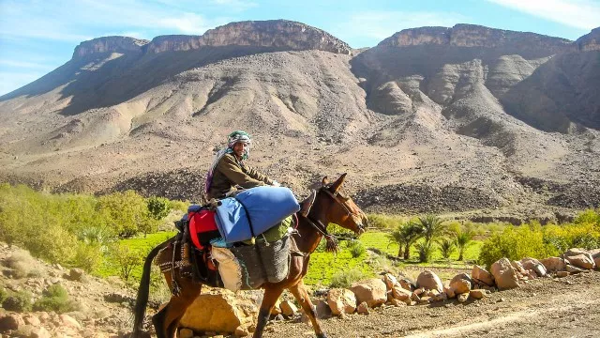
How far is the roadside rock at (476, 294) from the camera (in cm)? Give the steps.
Opposite edges: (469, 294), (486, 294)
Real size ≈ 34.2 cm
Size in pixels = 486 − 469 = 17 px
Focal length ≈ 520 px
Depth = focal length × real size / size in pixels = 520 × 34.2 / 17 = 1046.1 cm
